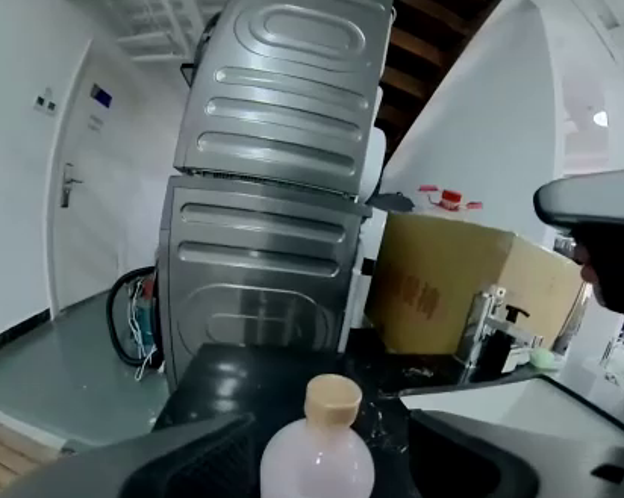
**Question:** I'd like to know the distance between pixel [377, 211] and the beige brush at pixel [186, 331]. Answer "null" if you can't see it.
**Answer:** null

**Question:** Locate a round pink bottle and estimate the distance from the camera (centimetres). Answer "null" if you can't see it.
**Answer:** [318, 477], 7.5 cm

